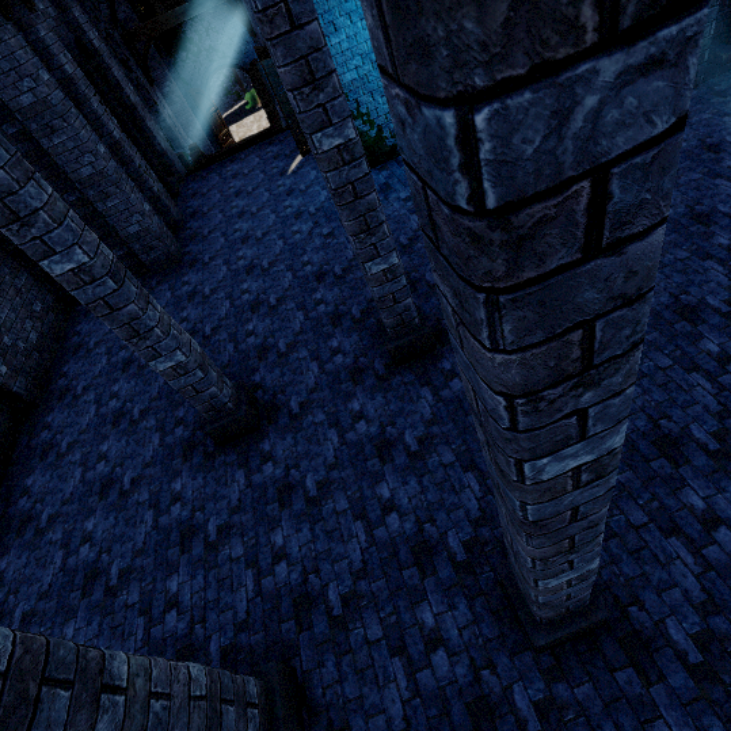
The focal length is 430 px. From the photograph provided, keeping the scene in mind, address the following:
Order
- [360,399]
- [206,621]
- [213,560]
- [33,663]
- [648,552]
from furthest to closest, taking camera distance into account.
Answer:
1. [360,399]
2. [213,560]
3. [206,621]
4. [648,552]
5. [33,663]

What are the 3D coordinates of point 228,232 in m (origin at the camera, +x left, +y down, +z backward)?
(3.70, -3.61, -11.83)

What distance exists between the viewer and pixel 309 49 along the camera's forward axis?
3.84 metres

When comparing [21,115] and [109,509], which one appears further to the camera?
[21,115]

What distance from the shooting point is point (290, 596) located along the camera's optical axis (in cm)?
513

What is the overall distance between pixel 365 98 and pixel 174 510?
9790 millimetres

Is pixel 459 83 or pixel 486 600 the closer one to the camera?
pixel 459 83

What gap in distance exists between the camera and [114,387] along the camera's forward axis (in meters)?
8.95

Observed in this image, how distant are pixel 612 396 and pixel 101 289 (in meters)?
5.13

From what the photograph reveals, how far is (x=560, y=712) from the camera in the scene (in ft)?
12.3

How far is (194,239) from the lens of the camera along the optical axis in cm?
1225

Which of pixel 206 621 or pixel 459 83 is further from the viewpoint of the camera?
pixel 206 621

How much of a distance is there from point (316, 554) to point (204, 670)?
80.1 inches

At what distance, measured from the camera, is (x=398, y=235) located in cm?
915

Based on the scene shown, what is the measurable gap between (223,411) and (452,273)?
603cm

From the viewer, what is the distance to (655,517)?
4.40 meters

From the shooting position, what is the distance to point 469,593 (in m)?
4.53

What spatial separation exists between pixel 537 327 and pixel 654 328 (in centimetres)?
589

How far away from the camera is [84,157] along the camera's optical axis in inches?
373

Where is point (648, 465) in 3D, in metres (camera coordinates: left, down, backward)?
(-3.14, 1.11, -4.73)

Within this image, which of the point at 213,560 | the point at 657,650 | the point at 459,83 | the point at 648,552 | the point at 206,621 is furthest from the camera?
the point at 213,560

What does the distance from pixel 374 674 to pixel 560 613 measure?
2016mm

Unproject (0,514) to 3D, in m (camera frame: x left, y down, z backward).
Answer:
(6.26, 2.56, -7.64)
